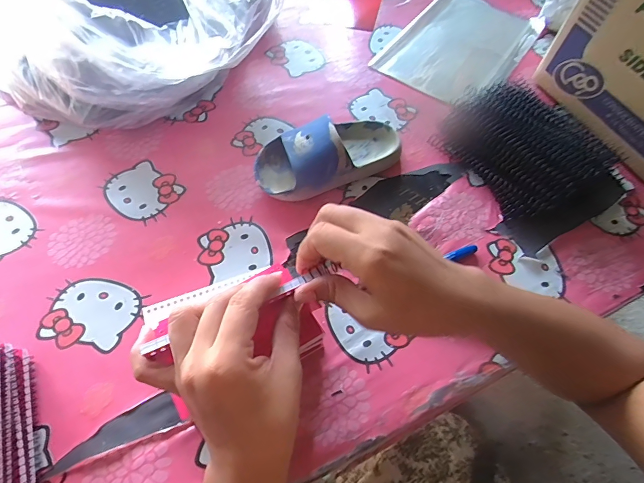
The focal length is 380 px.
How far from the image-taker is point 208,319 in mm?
233

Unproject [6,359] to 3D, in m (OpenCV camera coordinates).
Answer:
(-0.259, 0.097, 0.310)

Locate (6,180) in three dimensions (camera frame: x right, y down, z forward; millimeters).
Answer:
(-366, -71, 439)

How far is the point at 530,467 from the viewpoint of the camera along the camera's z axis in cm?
109.2

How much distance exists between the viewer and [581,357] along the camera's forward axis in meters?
0.274

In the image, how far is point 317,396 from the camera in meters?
0.335

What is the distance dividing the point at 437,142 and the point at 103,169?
0.410 metres

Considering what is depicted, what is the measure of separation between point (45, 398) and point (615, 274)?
1.840 feet

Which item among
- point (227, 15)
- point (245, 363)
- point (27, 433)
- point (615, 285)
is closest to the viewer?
point (245, 363)

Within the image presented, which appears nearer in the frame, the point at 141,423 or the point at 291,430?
the point at 291,430

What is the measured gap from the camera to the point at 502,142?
0.427m

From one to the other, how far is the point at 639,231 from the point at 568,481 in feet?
3.240

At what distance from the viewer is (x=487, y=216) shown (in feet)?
1.404

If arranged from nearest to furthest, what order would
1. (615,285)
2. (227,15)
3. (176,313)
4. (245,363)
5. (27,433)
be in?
(245,363) < (176,313) < (27,433) < (615,285) < (227,15)

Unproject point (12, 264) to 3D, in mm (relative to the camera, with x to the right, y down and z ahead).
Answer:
(-319, 24, 390)

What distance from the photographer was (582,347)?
27.5 cm

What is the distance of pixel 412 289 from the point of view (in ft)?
0.756

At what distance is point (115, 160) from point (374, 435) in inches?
16.46

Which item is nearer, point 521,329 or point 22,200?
point 521,329

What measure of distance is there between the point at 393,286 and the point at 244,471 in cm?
13.6

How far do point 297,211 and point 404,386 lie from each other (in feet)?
0.695

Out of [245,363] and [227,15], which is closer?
[245,363]

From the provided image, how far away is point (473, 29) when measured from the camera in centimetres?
59.6
